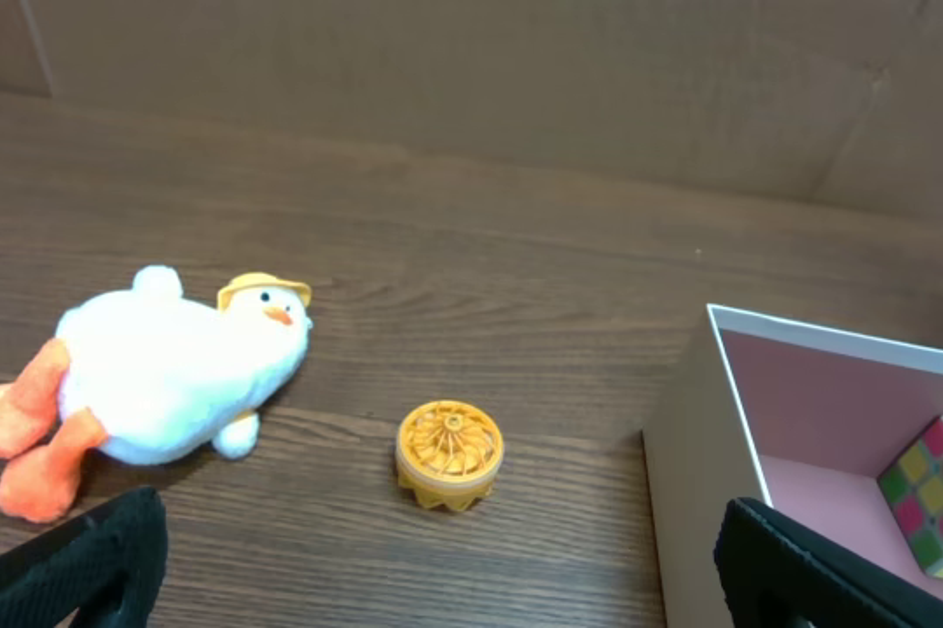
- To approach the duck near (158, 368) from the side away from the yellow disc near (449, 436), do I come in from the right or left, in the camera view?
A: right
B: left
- B
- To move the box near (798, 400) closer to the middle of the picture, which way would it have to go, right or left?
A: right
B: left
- B
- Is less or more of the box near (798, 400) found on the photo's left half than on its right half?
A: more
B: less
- B
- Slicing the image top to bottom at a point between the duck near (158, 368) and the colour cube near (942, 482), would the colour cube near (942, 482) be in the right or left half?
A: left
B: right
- B
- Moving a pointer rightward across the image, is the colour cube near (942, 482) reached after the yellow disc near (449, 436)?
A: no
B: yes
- B
